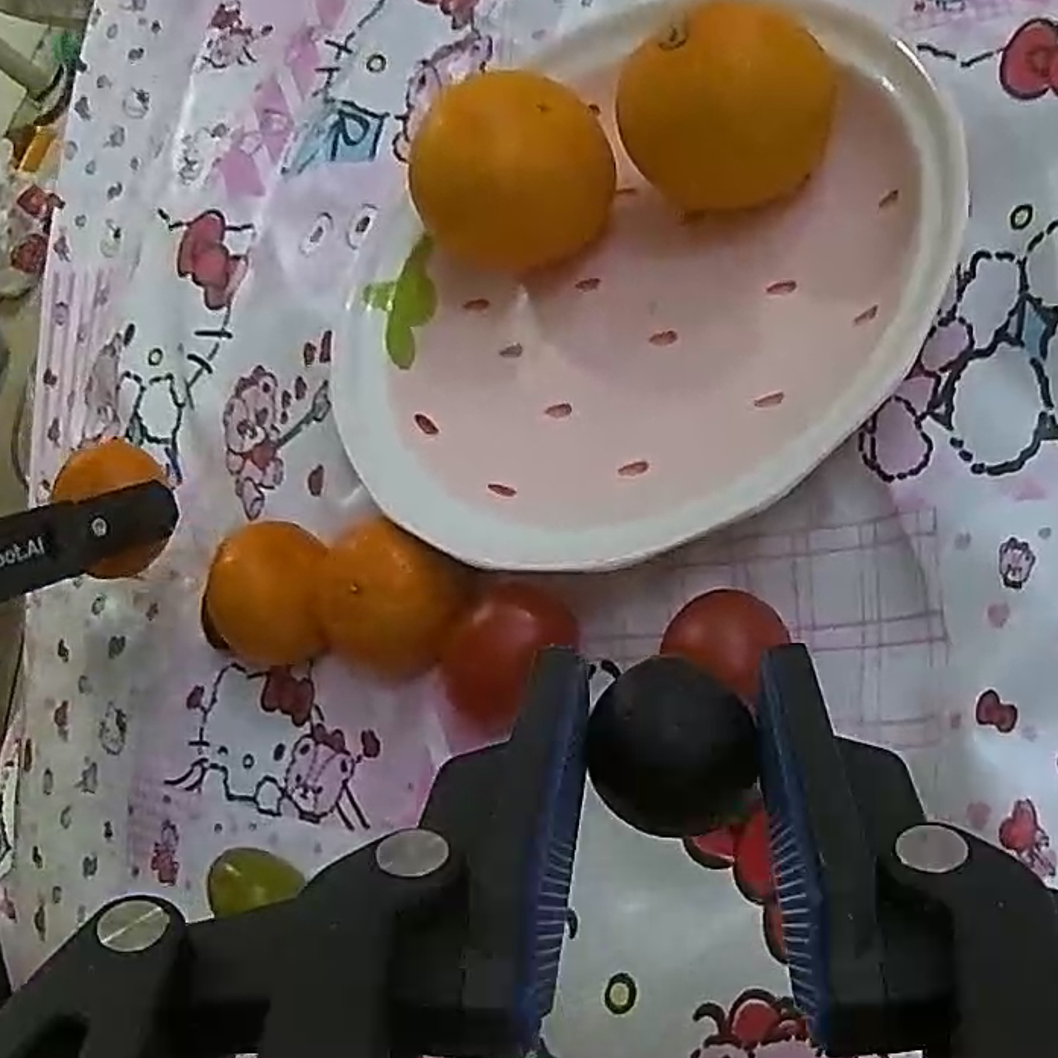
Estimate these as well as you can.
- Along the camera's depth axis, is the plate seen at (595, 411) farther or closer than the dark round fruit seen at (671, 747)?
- farther
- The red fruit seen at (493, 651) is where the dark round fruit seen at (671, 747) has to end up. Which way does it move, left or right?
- left
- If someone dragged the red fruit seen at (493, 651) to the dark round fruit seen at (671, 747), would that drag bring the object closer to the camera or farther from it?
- closer
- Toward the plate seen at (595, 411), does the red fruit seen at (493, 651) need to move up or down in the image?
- up
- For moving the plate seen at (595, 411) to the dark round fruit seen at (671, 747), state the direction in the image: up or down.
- down
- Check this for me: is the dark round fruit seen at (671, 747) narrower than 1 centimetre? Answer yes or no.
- no
